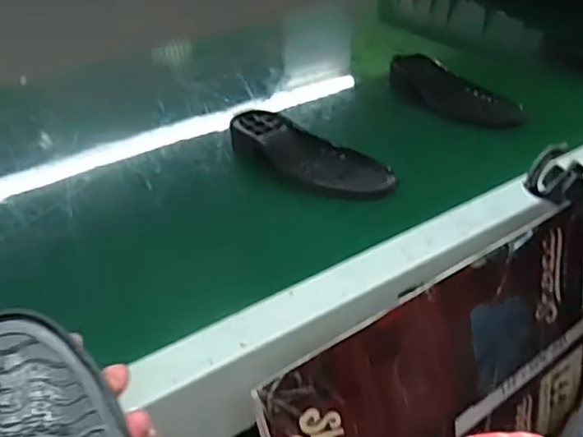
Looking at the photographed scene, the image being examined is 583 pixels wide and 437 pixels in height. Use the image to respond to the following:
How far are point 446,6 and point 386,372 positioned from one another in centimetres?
107.5

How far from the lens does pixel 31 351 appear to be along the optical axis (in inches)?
12.33

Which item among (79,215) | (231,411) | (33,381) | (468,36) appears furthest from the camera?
(468,36)

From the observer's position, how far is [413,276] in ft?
1.670

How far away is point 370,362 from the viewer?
475 mm

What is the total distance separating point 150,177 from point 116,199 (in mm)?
49

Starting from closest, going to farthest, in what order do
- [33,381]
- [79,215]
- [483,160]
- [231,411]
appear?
[33,381], [231,411], [79,215], [483,160]

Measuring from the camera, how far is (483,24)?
1.288 m

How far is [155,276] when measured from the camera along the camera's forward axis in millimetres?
611

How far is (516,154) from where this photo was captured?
26.14 inches

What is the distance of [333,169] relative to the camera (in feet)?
2.120

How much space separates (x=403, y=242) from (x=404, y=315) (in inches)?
3.39

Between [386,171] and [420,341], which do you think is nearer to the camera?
[420,341]

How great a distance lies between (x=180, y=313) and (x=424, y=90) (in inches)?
16.93

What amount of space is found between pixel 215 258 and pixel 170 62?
41.3 centimetres

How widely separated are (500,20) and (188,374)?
1.097 meters

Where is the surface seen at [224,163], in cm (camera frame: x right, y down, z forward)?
(-7.3, -6.1, 67.5)

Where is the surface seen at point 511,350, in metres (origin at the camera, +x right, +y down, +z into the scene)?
(0.206, 0.124, 0.578)

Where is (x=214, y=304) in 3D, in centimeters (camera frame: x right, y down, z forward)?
(-7.9, 8.8, 63.0)

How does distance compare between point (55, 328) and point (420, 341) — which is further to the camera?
point (420, 341)

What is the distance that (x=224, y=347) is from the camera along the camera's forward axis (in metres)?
0.437

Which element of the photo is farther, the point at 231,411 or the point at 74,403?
the point at 231,411

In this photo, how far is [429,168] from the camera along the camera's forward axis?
691 mm
